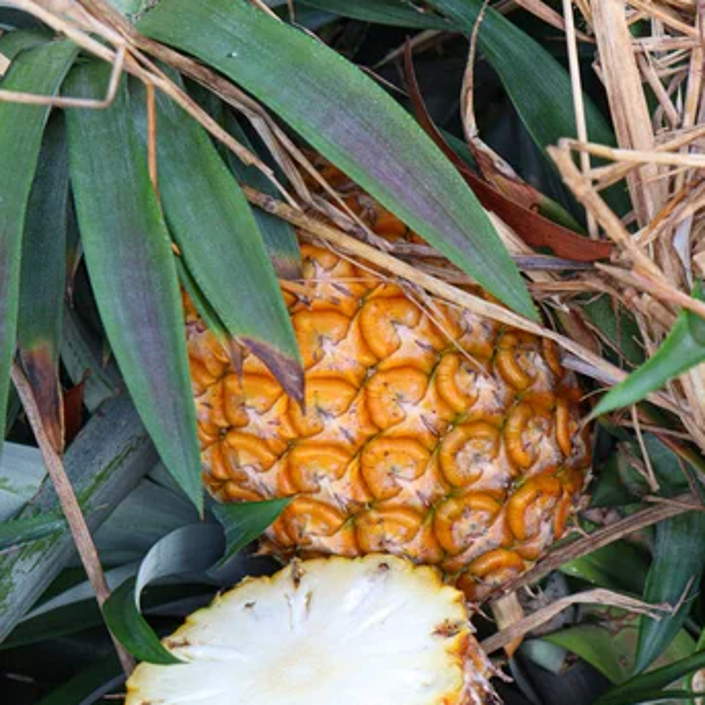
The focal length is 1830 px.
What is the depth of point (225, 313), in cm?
52.2
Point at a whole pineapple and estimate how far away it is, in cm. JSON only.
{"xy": [397, 428], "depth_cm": 58.5}
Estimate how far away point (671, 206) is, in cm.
54.0
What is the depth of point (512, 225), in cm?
56.6
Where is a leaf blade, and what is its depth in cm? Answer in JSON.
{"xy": [134, 274], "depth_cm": 51.3}
